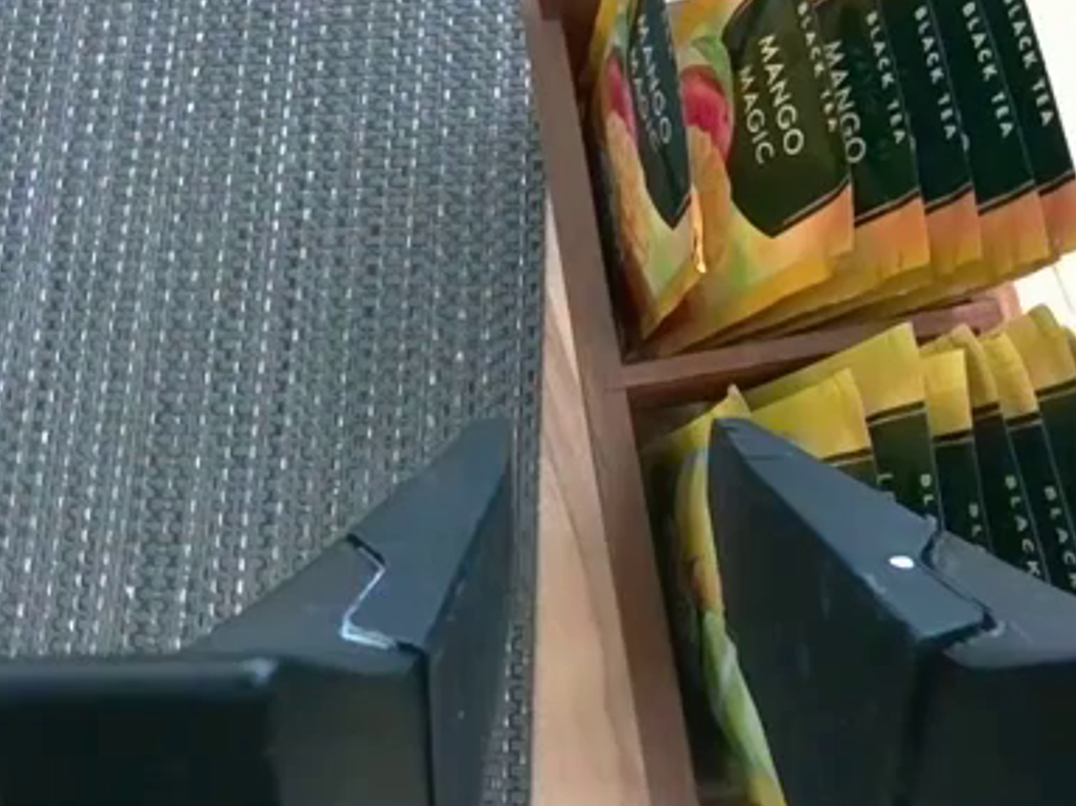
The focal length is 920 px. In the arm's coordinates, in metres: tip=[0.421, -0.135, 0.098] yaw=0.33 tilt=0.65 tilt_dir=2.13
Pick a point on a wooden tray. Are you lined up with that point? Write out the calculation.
Wooden tray: at (602, 414)
Going straight down, the gripper lands at: (656, 505)
Offset right in the picture ≈ -0.009 m
Offset up in the picture ≈ 0.016 m
Picture right, in the arm's axes = (cos(yaw), sin(yaw)) = (cos(0.33), sin(0.33)) = (0.946, 0.324)
Picture up, in the arm's axes = (-sin(yaw), cos(yaw)) = (-0.324, 0.946)
Move = offset right × picture right + offset up × picture up = -0.009 × (0.946, 0.324) + 0.016 × (-0.324, 0.946) = (-0.014, 0.012) m
New position = tip + move = (0.421, -0.135) + (-0.014, 0.012) = (0.407, -0.123) m
Length of the move = √((-0.014)² + 0.012²) = 0.018 m
Lined up (within 0.02 m)? 0.018 < 0.02, so yes
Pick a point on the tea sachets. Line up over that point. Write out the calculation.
Tea sachets: at (844, 94)
Going straight down, the gripper lands at: (656, 505)
Offset right in the picture ≈ 0.034 m
Offset up in the picture ≈ 0.065 m
Picture right, in the arm's axes = (cos(yaw), sin(yaw)) = (cos(0.33), sin(0.33)) = (0.946, 0.324)
Picture up, in the arm's axes = (-sin(yaw), cos(yaw)) = (-0.324, 0.946)
Move = offset right × picture right + offset up × picture up = 0.034 × (0.946, 0.324) + 0.065 × (-0.324, 0.946) = (0.011, 0.073) m
New position = tip + move = (0.421, -0.135) + (0.011, 0.073) = (0.432, -0.062) m
Length of the move = √(0.011² + 0.073²) = 0.074 m
Lined up before the move (within 0.02 m)? 0.074 ≥ 0.02, so no
